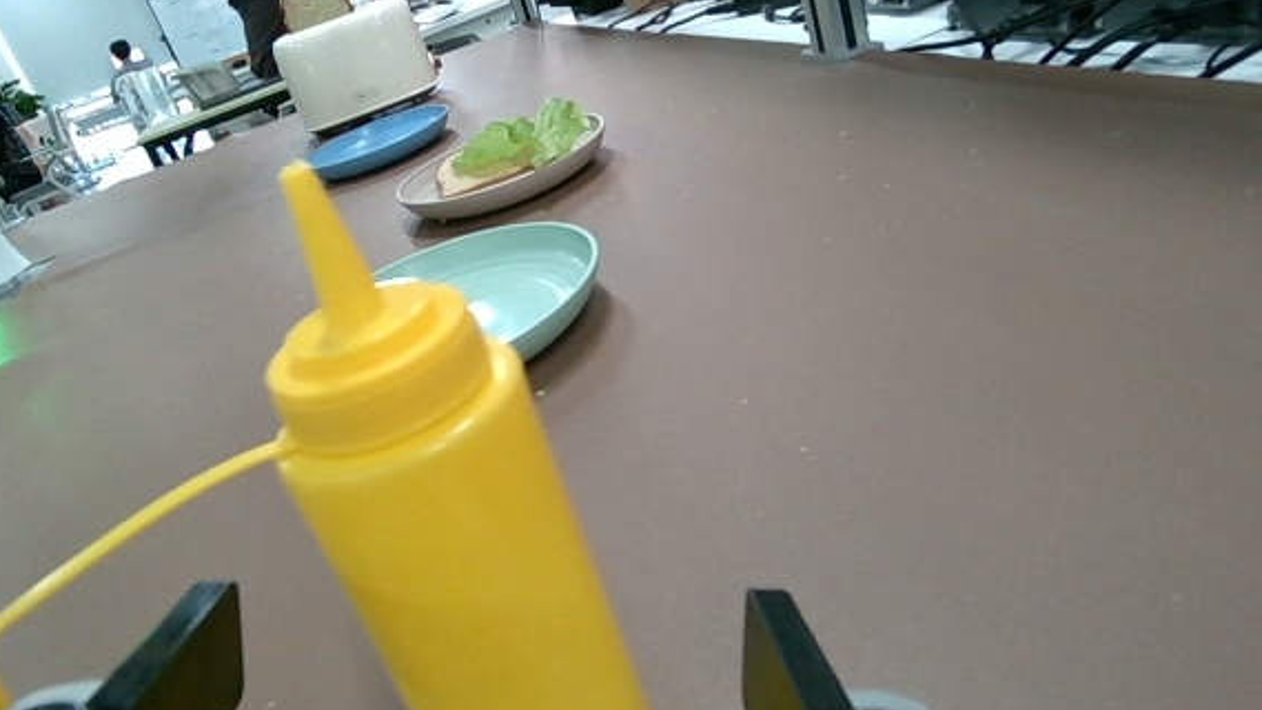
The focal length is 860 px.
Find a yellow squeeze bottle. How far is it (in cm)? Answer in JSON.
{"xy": [415, 462], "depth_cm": 13.7}
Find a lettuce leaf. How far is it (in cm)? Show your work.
Position in the image: (511, 145)
Edge pixels: (454, 172), (584, 115)
Size in pixels = √((584 - 454)² + (172 - 115)²) = 142 px
True size ≈ 12.7 cm
Depth = focal length · true size / size in pixels = 860 · 12.7 / 142 = 76.9 cm
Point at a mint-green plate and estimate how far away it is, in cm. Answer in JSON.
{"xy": [524, 278], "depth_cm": 53.5}
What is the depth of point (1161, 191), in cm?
40.1
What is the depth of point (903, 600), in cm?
24.4
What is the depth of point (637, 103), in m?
0.906
